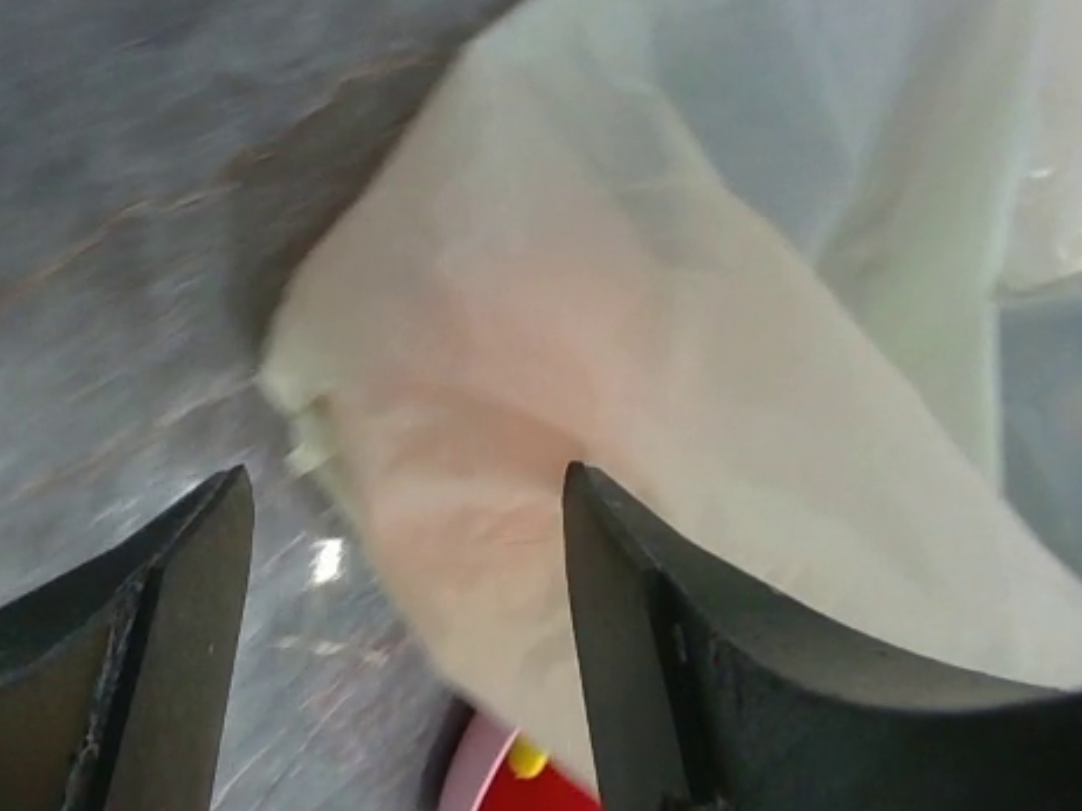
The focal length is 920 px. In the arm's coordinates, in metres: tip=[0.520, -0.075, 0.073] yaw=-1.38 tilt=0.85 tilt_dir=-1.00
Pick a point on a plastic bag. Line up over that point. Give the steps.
Plastic bag: pixel (882, 150)
Where the gripper would land: (191, 348)
Gap right in the image: about 0.191 m
Gap up in the image: about 0.005 m
Image right, in the arm's axes = (cos(yaw), sin(yaw)) = (cos(-1.38), sin(-1.38)) = (0.190, -0.982)
Image up, in the arm's axes = (-sin(yaw), cos(yaw)) = (0.982, 0.190)
Move = gap right * image right + gap up * image up = 0.191 * (0.190, -0.982) + 0.005 * (0.982, 0.190) = (0.041, -0.187) m
New position = tip + move = (0.520, -0.075) + (0.041, -0.187) = (0.561, -0.262) m
Distance to move = sqrt(0.041^2 + (-0.187)^2) = 0.191 m
Lined up before moving (within 0.02 m)? 0.191 >= 0.02, so no
